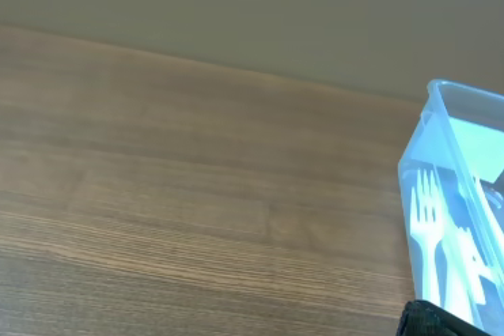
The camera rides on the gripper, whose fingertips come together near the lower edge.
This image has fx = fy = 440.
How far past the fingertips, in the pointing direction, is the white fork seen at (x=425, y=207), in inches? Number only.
10.0
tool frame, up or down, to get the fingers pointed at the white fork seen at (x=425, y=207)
down
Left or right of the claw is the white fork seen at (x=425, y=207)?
right
